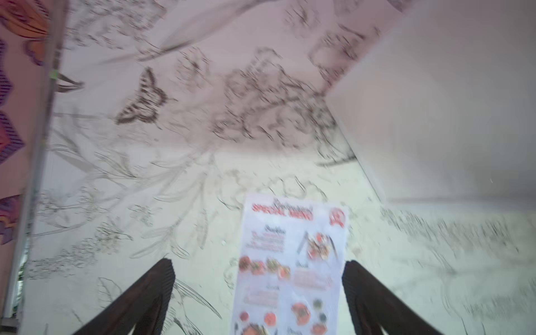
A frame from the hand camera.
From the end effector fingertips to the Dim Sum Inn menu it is 7 inches.
